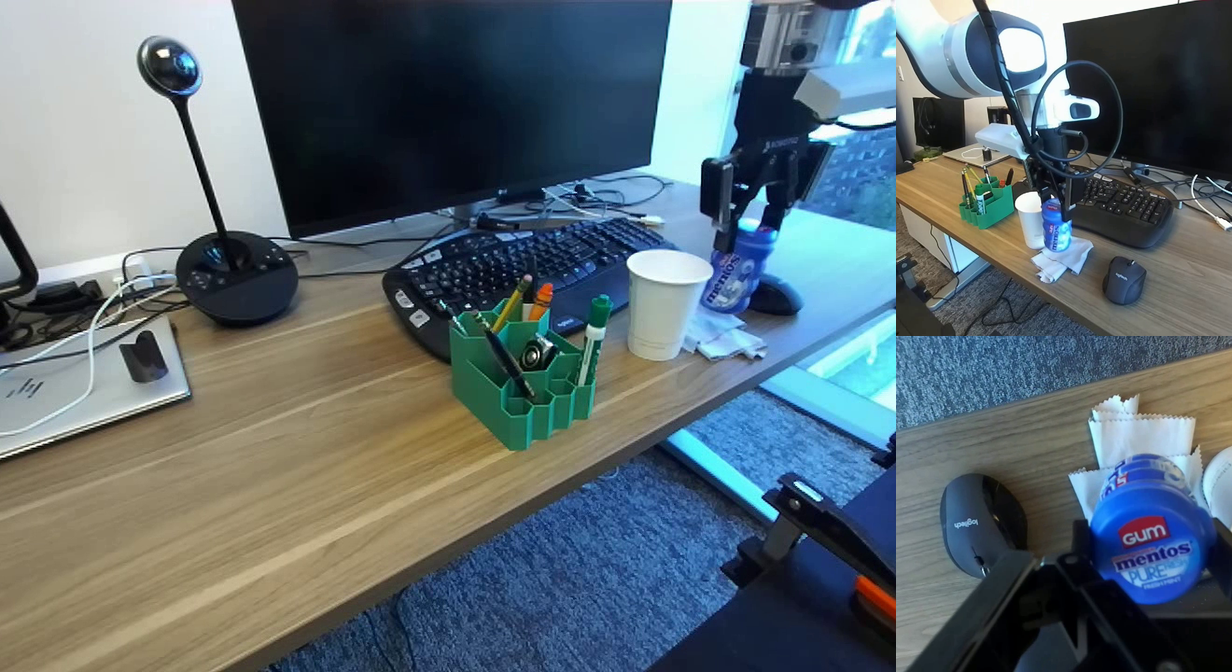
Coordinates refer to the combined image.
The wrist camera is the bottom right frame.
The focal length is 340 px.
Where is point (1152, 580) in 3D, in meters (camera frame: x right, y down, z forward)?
(0.038, 0.033, 0.144)

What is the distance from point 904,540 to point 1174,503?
0.888 ft

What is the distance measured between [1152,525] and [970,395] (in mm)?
979

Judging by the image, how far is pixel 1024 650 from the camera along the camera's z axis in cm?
11.4

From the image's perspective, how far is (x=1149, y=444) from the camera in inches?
10.15

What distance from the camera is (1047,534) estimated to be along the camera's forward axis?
11.95 inches

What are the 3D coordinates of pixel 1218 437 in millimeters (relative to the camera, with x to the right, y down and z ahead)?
(118, -50, 253)

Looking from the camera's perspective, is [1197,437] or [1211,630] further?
[1197,437]

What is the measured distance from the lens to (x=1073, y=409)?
0.854 feet

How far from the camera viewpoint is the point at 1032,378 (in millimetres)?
966

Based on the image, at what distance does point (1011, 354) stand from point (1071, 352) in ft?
0.54

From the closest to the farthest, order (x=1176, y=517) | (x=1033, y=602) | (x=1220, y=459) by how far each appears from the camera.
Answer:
(x=1033, y=602)
(x=1176, y=517)
(x=1220, y=459)

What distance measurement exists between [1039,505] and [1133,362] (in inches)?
29.54

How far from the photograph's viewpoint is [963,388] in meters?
1.00

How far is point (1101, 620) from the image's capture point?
8.6 cm

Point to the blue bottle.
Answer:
(1154, 537)

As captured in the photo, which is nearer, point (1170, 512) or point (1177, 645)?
point (1177, 645)

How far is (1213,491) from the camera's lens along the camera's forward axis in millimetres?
227
